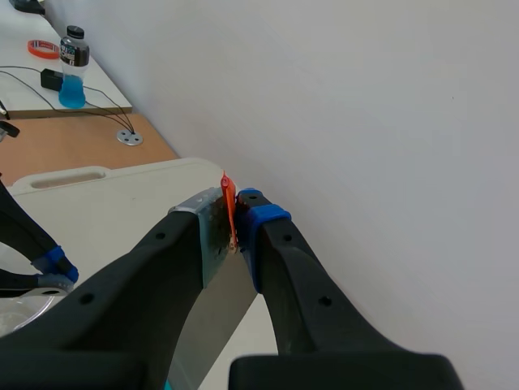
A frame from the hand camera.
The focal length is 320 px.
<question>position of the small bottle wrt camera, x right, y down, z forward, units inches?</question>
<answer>(-19.3, -14.5, 32.0)</answer>
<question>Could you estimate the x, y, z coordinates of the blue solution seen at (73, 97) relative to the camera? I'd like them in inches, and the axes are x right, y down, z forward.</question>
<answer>(-21.7, -10.8, 35.7)</answer>
